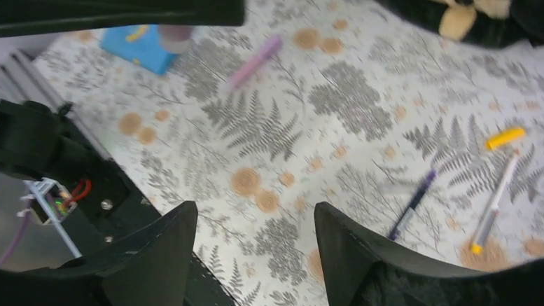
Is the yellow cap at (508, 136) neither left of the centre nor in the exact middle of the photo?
yes
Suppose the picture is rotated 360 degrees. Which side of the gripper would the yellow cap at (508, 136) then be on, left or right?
right
